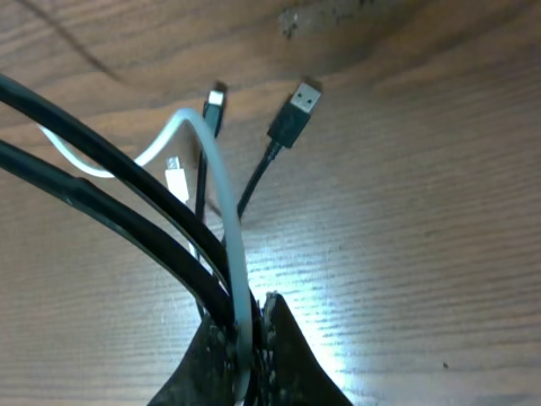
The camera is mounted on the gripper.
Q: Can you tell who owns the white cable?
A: No, I can't tell who owns the white cable from a photo.
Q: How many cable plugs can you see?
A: Three plugs
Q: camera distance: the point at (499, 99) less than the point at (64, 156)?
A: yes
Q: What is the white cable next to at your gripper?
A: The white cable is next to black cables at the gripper.
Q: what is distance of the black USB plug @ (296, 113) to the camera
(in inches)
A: 7.9 inches from the camera.
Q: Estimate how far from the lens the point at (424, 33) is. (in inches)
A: Roughly 7.4 inches from the viewpoint.
